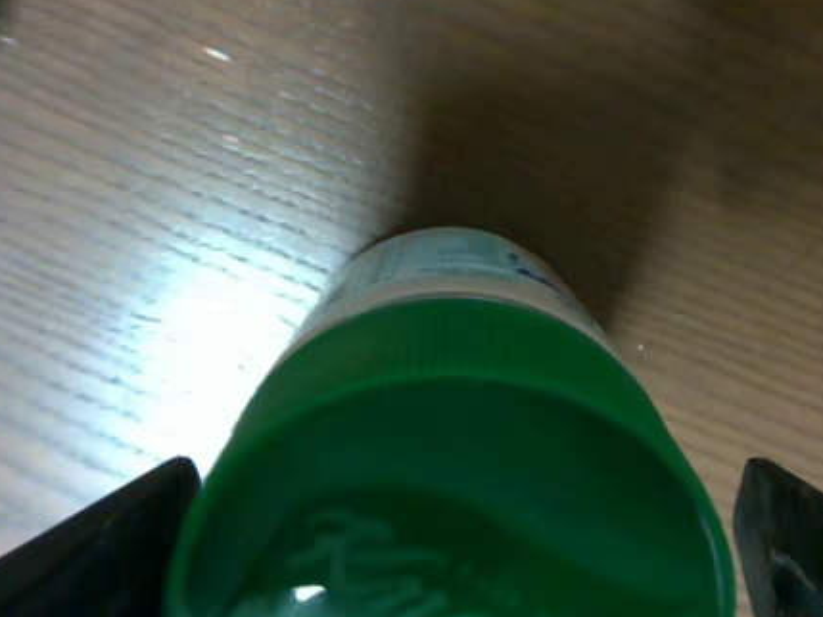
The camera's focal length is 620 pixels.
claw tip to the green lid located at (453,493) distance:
28mm
